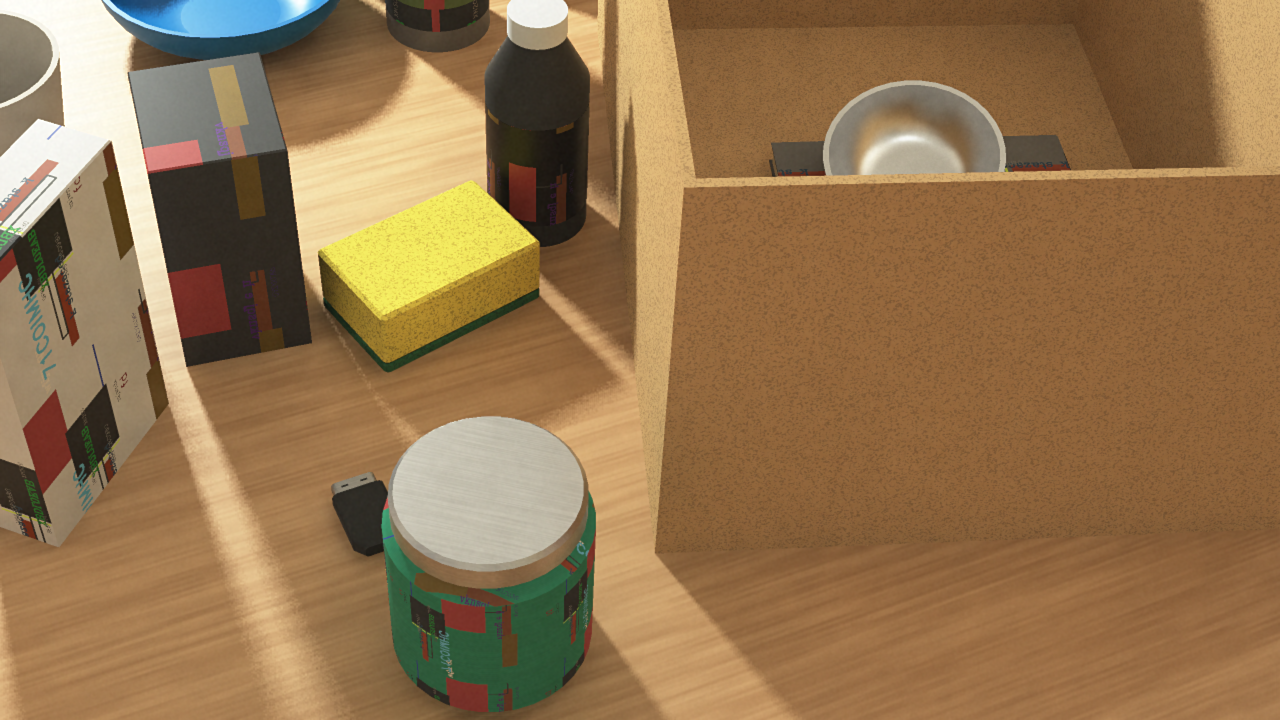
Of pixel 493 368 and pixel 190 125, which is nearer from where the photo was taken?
pixel 190 125

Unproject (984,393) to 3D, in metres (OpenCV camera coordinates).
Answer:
(0.145, 0.014, 0.761)

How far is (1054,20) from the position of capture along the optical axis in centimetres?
111.4

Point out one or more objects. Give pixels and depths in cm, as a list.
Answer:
- sponge [429,275]: 88.6 cm
- bottle [538,123]: 90.0 cm

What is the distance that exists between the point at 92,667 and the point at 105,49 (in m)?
0.439

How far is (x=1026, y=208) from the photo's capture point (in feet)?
2.250

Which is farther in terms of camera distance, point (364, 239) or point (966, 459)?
point (364, 239)

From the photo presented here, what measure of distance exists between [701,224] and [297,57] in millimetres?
466

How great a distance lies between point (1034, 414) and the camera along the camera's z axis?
2.538 feet

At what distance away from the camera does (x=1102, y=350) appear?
0.748 m

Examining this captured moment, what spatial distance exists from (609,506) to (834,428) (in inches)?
4.99

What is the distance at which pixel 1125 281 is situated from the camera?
719 millimetres

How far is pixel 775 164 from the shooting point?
1.002 meters

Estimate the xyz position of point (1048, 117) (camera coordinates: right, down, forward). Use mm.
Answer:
(238, -141, 1052)

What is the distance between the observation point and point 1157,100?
98.3 cm

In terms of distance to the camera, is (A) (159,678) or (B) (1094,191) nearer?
(B) (1094,191)

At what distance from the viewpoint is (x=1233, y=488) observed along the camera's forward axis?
0.823 meters

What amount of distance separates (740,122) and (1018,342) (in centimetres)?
33.8
